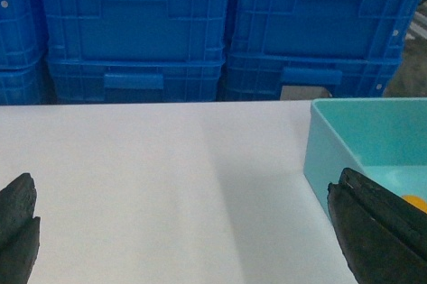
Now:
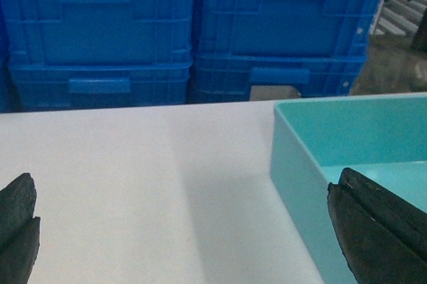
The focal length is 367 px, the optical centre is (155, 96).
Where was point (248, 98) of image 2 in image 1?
[279, 98]
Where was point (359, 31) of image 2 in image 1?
[395, 33]
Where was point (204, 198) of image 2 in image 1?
[239, 192]
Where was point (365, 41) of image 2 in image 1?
[400, 44]
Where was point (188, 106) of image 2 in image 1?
[220, 104]
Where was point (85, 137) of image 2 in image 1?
[120, 130]
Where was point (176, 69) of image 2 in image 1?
[209, 67]
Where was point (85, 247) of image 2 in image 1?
[125, 233]
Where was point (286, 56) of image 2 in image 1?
[319, 57]
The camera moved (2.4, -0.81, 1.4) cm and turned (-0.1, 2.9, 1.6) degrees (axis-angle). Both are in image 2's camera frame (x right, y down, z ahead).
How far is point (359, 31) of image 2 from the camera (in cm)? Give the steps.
In image 1: (395, 33)
Lens distortion: small
With the camera's turn undone = (395, 33) rotated by (0.1, -2.9, -1.6) degrees = (368, 28)
Parallax in x = 368 - 359 = 9 px, too small to triangulate
Depth by eye ~ 63.9 cm
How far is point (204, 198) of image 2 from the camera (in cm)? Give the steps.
In image 1: (239, 192)
Lens distortion: small
With the camera's turn undone = (239, 192) rotated by (0.1, -2.9, -1.6) degrees = (222, 188)
Parallax in x = 222 - 204 = 18 px
Pixels from centre = 222 - 155 = 67 px
Depth = (focal length * move right - pixels from centre * move ahead) / parallax = (367 * 2.4 - 67 * 1.4) / 18 = (880.8 - 93.8) / 18 = 787 / 18 = 43.7 cm
